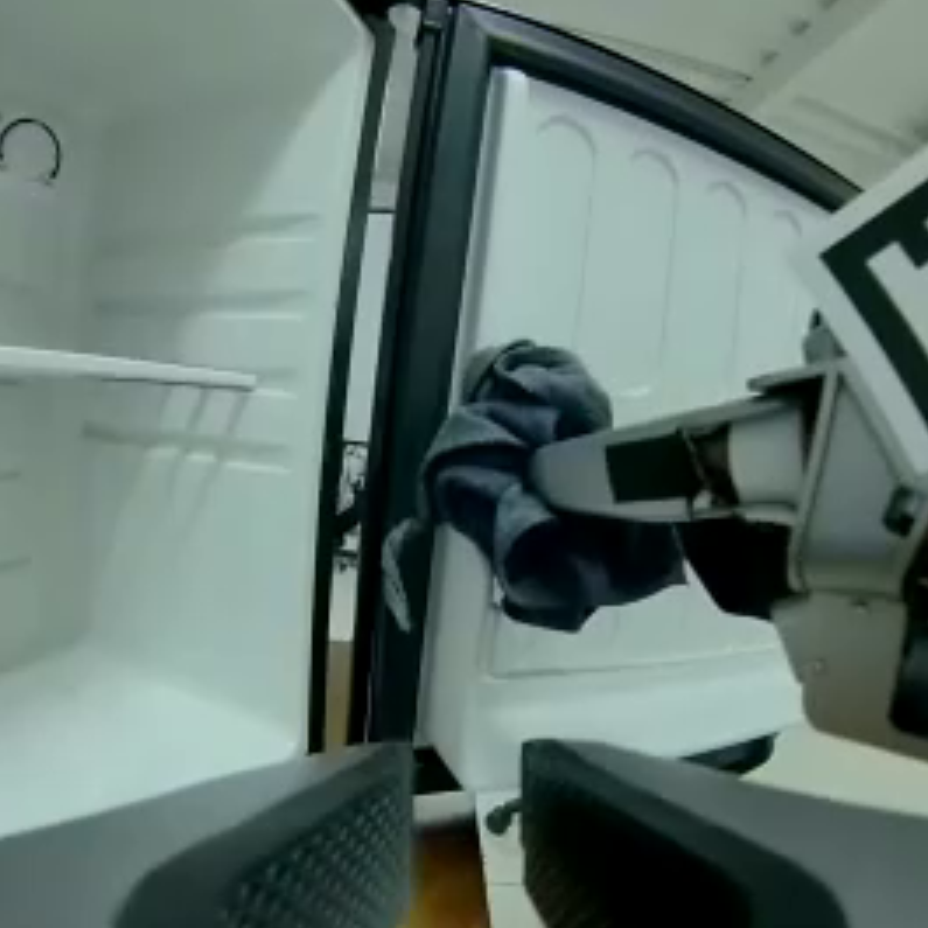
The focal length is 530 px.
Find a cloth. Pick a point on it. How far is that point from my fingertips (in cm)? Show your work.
Where the fingertips would meet: pixel (493, 719), depth ~ 11.0 cm
Cloth: pixel (558, 565), depth ~ 20.8 cm
Ahead = object depth - fingertip depth = 20.8 - 11.0 = 9.8 cm
Right of the fingertips ~ 3.2 cm
Down from the fingertips ~ -1.8 cm
Total distance = sqrt(ahead**2 + right**2 + down**2) = sqrt(9.8**2 + 3.2**2 + (-1.8)**2) = 10.5 cm
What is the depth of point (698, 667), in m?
0.358
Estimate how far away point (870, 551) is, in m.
0.102
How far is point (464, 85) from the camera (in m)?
0.230
